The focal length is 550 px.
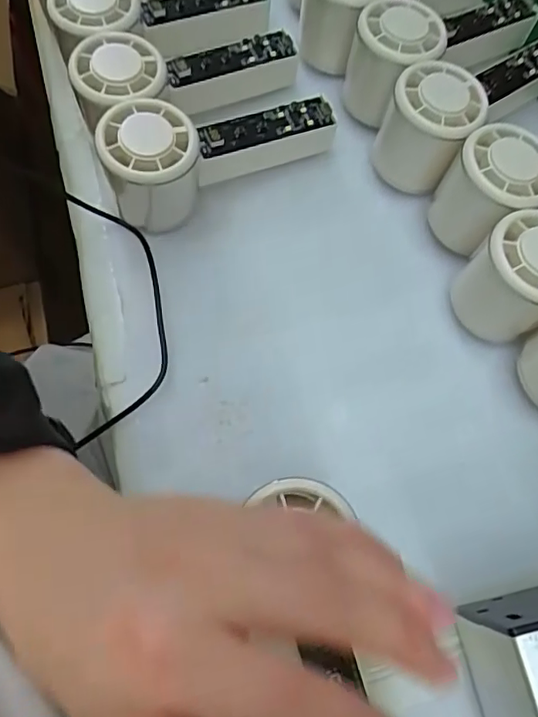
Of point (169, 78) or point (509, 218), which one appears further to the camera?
point (169, 78)

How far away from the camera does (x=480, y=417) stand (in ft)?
1.021

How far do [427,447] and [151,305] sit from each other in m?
0.184

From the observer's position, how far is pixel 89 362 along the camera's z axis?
521 millimetres

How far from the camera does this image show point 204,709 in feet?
0.482

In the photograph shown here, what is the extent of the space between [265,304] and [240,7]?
22.2 centimetres

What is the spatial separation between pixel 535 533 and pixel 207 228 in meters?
0.270

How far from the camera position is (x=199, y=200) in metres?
0.366

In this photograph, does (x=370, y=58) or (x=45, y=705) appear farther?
(x=370, y=58)

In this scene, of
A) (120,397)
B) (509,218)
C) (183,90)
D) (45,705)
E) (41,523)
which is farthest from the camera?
(183,90)

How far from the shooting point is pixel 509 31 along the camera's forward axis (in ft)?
1.279

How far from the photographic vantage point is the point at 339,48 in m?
0.387

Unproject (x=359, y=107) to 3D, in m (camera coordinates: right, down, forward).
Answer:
(0.061, -0.170, 0.374)

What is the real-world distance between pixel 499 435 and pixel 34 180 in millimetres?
510

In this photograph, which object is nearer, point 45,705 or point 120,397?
point 45,705

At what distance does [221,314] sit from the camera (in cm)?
33.2

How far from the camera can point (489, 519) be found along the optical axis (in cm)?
30.1

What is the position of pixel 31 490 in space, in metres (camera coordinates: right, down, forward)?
(-0.093, 0.052, 0.215)

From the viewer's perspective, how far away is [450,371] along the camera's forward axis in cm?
31.6

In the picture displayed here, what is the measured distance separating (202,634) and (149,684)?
19 mm

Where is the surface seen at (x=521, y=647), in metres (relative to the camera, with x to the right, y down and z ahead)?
(0.094, 0.108, 0.197)

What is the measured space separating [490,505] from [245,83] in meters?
0.314

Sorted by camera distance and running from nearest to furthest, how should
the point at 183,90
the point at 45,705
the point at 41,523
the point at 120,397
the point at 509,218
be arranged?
the point at 41,523 → the point at 45,705 → the point at 509,218 → the point at 120,397 → the point at 183,90
